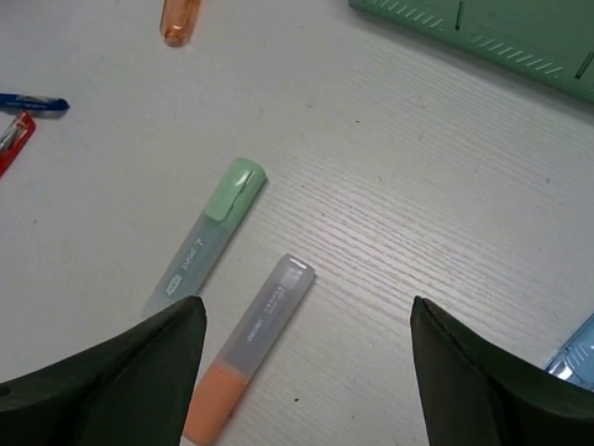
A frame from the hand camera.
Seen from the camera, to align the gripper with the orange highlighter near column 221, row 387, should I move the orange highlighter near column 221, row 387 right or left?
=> right
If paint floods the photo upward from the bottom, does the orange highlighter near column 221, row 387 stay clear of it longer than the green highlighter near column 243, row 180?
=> no
